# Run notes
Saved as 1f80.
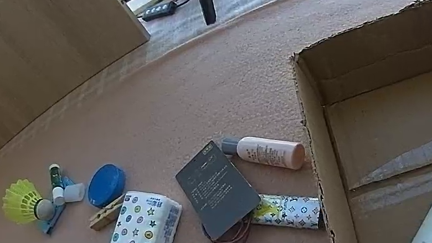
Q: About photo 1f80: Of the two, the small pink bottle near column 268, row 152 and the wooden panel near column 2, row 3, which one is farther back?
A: The wooden panel.
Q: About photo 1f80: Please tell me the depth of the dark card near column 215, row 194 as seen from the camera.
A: About 10.8 inches.
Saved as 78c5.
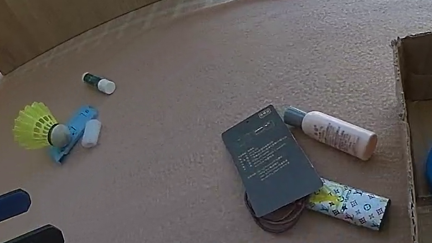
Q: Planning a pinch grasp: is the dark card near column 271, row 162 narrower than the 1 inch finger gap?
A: No.
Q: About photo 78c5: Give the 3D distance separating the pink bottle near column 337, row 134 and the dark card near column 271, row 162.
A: About 2.1 inches.
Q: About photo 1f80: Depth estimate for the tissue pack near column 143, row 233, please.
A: About 10.3 inches.
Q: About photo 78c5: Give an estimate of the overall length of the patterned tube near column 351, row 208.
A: About 1.9 inches.
